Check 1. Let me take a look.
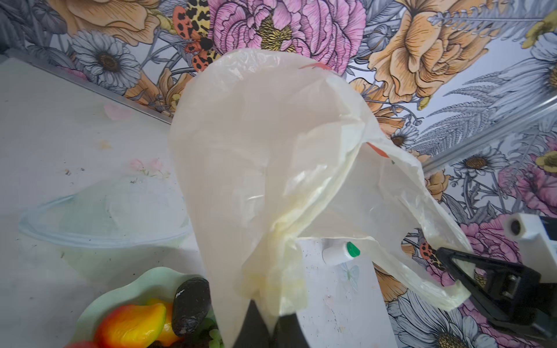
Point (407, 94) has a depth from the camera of 53 cm.
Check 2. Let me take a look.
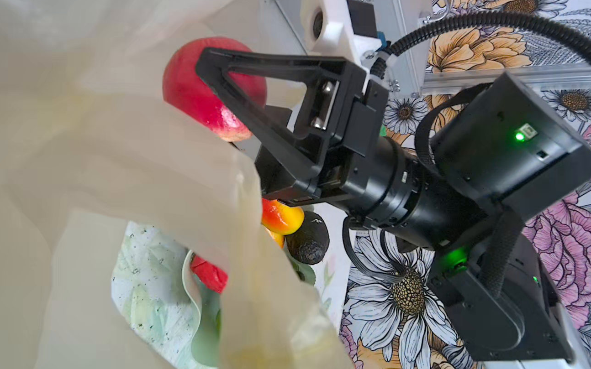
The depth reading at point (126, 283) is 28 cm.
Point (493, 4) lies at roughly 59 cm from the camera.
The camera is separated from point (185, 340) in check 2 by 34 cm.
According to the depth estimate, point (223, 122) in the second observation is 17 cm from the camera.
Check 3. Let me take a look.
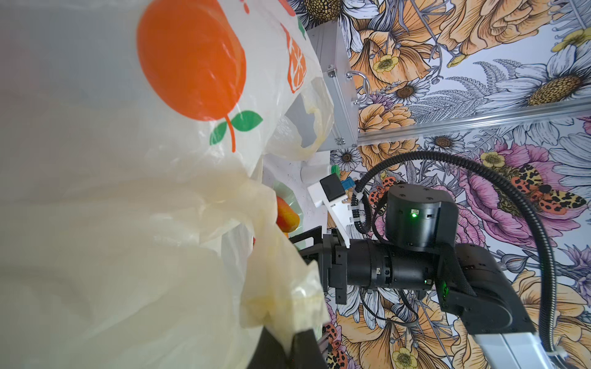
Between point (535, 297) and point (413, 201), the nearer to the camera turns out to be point (413, 201).
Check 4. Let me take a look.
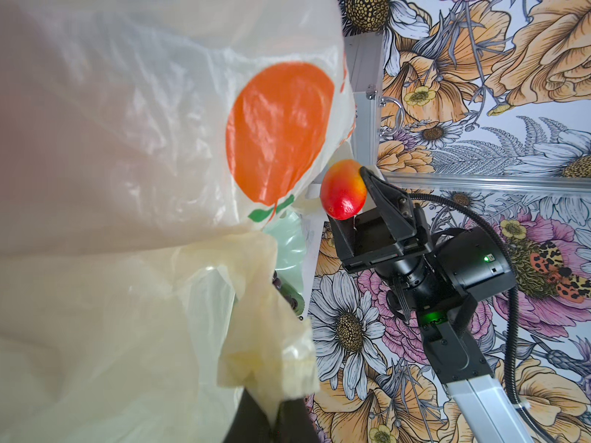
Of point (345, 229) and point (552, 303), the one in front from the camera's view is point (345, 229).
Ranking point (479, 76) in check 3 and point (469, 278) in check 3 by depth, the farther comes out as point (479, 76) in check 3.
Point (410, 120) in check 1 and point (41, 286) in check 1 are 87 cm apart.
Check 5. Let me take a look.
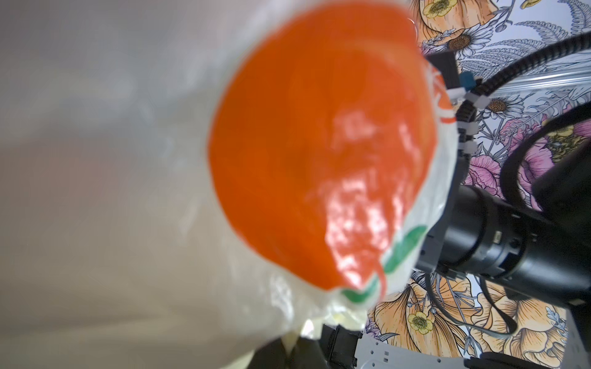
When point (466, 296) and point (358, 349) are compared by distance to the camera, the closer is point (358, 349).
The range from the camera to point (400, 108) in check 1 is 57 cm.
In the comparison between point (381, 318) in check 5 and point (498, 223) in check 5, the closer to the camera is point (498, 223) in check 5.
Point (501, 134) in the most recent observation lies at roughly 68 cm from the camera.
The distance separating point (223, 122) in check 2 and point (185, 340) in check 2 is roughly 27 cm.
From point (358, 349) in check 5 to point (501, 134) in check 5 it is 76 cm.
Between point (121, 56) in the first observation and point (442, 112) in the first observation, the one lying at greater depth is point (442, 112) in the first observation.
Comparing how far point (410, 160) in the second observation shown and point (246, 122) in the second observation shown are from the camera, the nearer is point (246, 122) in the second observation shown.
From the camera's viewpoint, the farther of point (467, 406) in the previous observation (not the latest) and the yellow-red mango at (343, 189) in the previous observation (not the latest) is point (467, 406) in the previous observation (not the latest).
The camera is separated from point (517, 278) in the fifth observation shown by 14 cm.
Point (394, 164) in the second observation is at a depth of 19 cm.
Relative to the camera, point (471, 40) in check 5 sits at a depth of 58 cm.
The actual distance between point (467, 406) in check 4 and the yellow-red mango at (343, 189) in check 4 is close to 29 cm.
